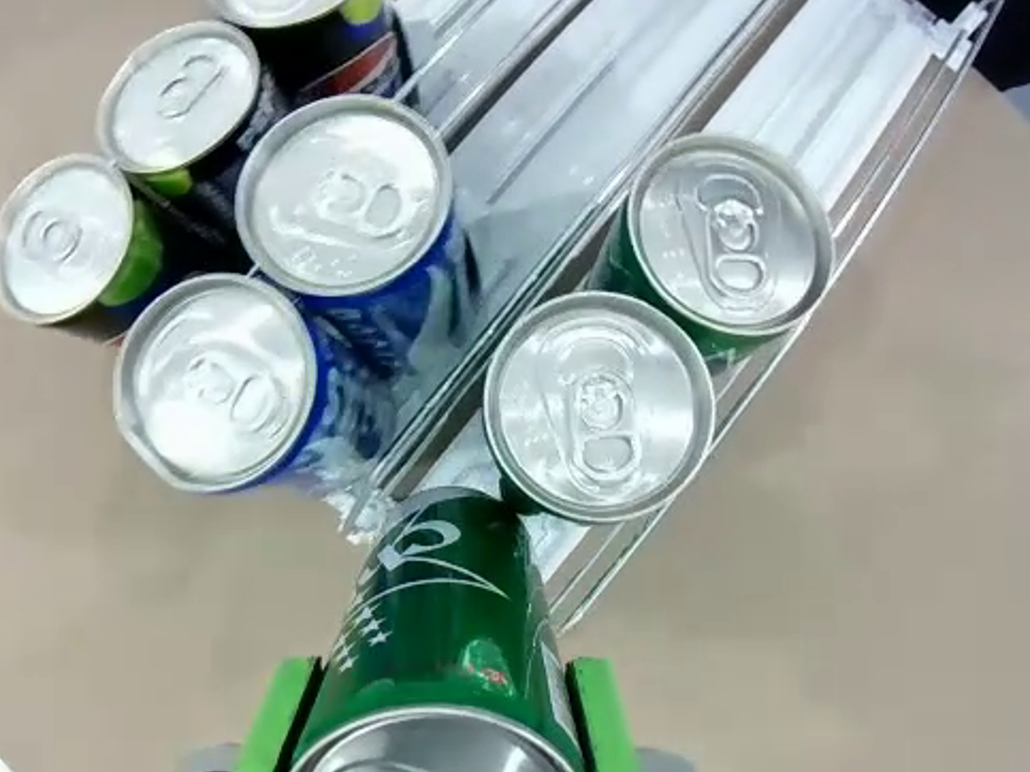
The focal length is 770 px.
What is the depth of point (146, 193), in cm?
20.5
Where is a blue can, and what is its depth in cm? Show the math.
Location: (346, 220)
Edge pixels: (305, 308), (445, 147)
Span in pixels = sqrt((445 - 305)^2 + (308 - 147)^2) = 213 px
True span ≈ 5.1 cm
Depth = focal length * true span / span in pixels = 770 * 5.1 / 213 = 18.4 cm
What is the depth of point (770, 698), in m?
0.298
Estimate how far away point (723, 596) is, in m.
0.300
